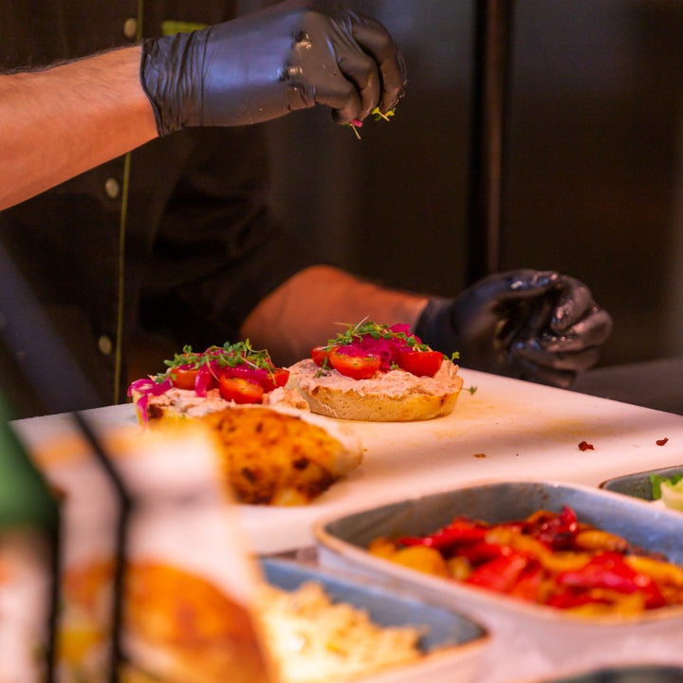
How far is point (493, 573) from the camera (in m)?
1.31
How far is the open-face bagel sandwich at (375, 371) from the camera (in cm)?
168.6
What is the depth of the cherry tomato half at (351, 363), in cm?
168.4
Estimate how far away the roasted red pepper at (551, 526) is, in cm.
141.7
